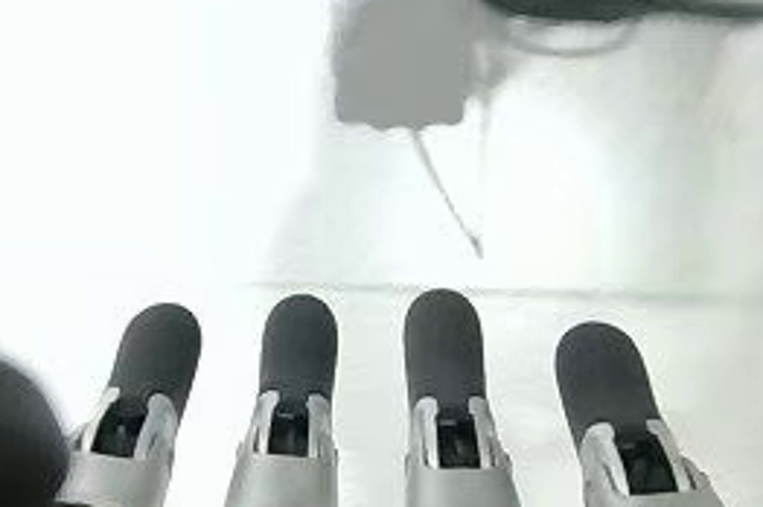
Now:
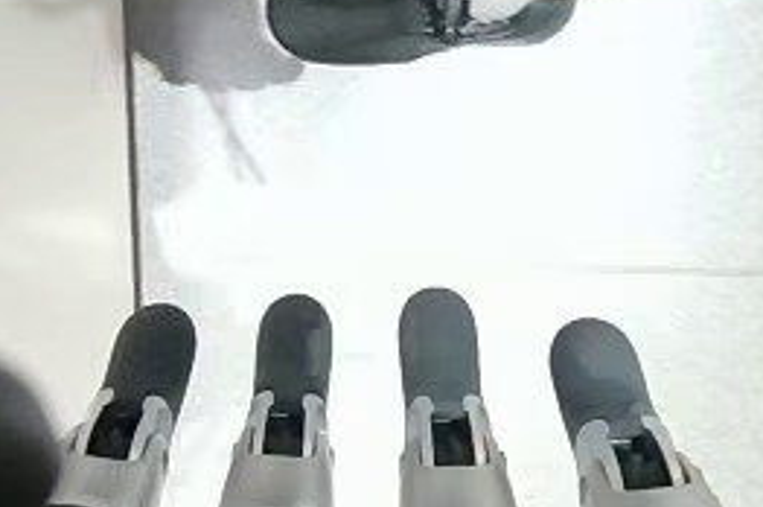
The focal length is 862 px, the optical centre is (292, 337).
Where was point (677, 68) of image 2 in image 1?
[298, 98]
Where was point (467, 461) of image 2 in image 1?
on the gripper
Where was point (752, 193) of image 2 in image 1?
[382, 210]
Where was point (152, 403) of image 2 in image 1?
on the gripper
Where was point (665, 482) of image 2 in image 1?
on the gripper
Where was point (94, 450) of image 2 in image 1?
on the gripper
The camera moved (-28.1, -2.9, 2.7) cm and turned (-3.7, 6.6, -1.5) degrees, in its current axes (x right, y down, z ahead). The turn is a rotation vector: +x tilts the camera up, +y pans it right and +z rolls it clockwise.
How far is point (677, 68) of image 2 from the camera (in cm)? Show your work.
Same point in image 1: (298, 98)
Lens distortion: small
Without the rotation = (298, 98) rotated by (3.7, -6.6, 1.5) degrees = (205, 34)
Shift in x = 205 - 677 = -472 px
Pixels from centre = 205 - 292 = -87 px
Depth = (focal length * move right - pixels from centre * move ahead) / shift = (862 * (-28.1) - (-87) * 2.7) / (-472) = (-24222.2 - (-234.9)) / (-472) = -23987.3 / (-472) = 50.8 cm
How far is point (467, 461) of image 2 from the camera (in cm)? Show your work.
Same point in image 1: it moves with the camera, so can't triangulate
Depth by eye ≈ 11.0 cm
